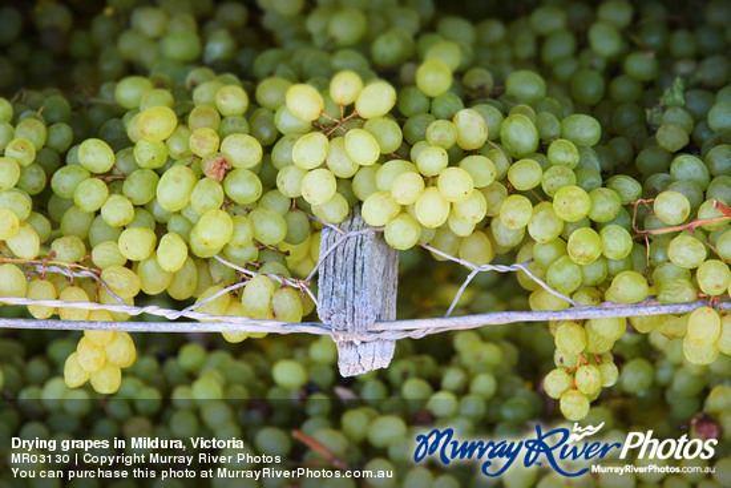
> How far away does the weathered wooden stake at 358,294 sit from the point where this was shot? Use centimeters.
52 centimeters
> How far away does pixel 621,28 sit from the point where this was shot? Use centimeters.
68 centimeters
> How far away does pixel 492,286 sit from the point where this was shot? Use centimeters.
75 centimeters
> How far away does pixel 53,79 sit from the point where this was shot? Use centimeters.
77 centimeters
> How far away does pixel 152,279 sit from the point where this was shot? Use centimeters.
54 centimeters
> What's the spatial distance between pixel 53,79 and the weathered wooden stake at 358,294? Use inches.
14 inches
